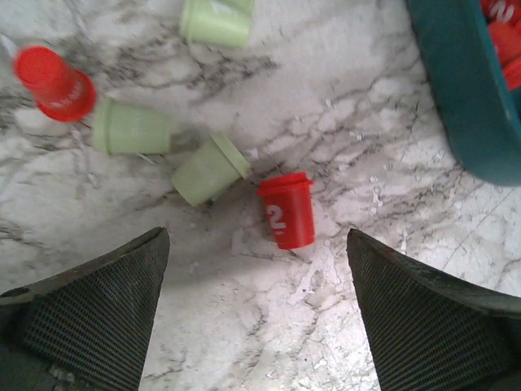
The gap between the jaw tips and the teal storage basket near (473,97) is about 165 millimetres.
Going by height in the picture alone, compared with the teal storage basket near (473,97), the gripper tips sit lower.
